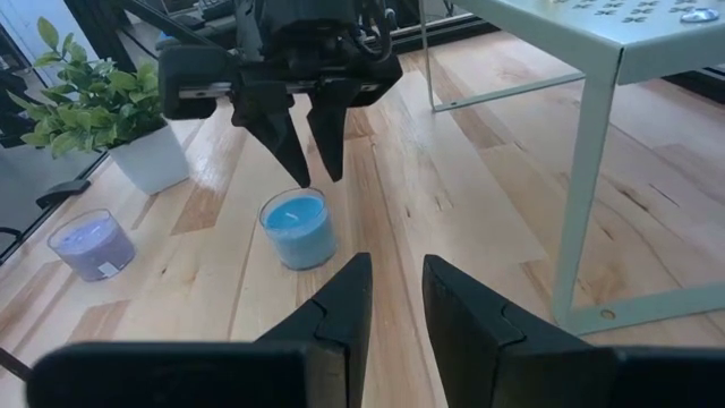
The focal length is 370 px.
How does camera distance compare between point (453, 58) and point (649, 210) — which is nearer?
point (649, 210)

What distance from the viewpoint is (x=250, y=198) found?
38.2 cm

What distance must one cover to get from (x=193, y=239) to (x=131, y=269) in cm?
5.7

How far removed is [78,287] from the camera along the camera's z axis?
12.67 inches

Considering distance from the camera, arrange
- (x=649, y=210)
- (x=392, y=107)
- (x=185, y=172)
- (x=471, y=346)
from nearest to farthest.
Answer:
1. (x=471, y=346)
2. (x=649, y=210)
3. (x=185, y=172)
4. (x=392, y=107)

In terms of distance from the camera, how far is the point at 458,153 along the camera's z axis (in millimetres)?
372

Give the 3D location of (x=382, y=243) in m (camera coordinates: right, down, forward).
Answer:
(0.016, 0.029, 0.292)

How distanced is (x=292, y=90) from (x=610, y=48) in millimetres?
213

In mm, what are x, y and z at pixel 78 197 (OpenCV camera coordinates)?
(-361, -11, 466)

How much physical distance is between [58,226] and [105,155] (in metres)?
0.18

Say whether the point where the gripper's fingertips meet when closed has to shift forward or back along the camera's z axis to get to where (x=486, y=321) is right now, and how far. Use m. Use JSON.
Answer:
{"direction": "back", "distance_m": 0.044}

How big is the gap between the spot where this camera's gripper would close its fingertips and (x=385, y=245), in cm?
18.0

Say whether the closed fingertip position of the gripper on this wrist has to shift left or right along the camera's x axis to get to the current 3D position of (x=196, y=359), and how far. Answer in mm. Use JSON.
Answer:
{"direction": "left", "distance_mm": 26}

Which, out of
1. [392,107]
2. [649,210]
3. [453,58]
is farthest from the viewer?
[453,58]

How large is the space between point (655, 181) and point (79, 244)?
475mm

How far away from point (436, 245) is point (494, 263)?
0.04 meters

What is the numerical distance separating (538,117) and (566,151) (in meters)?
0.07

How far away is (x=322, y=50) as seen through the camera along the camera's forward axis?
26.7 cm

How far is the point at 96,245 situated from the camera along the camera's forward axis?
1.023 ft

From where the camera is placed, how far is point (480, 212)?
29.7 cm

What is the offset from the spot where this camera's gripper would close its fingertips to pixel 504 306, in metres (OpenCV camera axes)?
(0.017, 0.001, -0.038)

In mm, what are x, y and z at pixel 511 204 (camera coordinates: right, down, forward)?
(120, -2, 297)

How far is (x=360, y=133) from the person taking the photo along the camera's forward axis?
1.480ft

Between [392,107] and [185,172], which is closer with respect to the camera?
[185,172]

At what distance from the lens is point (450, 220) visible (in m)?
0.30

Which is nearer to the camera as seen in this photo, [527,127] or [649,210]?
[649,210]

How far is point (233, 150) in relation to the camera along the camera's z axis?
1.596ft
